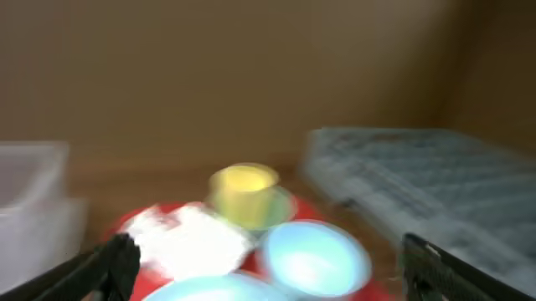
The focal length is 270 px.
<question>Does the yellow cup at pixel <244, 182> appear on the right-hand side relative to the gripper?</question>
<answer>no</answer>
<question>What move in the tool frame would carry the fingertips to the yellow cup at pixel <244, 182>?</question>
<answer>left by 3.5 cm, down by 15.0 cm, forward by 27.5 cm</answer>
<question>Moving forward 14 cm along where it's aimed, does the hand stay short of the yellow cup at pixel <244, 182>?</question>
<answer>yes</answer>
